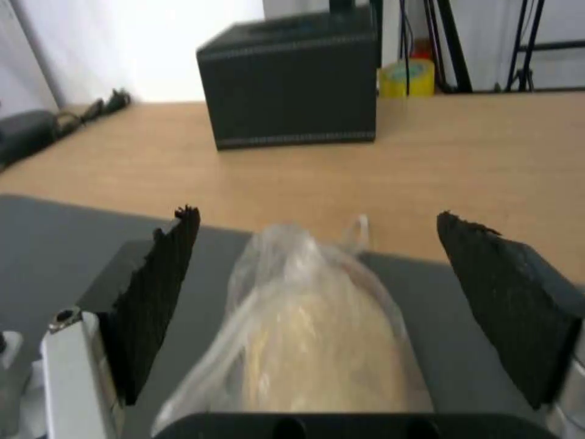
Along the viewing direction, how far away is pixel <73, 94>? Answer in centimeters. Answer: Pixel <73, 94> sits about 66 cm away.
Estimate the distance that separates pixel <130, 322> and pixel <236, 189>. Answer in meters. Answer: Approximately 0.25 m.
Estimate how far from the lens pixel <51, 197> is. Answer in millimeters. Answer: The depth is 380 mm.
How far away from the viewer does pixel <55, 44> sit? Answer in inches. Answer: Roughly 24 in from the viewpoint.
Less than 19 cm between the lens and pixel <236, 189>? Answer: No
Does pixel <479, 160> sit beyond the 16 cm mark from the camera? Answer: Yes
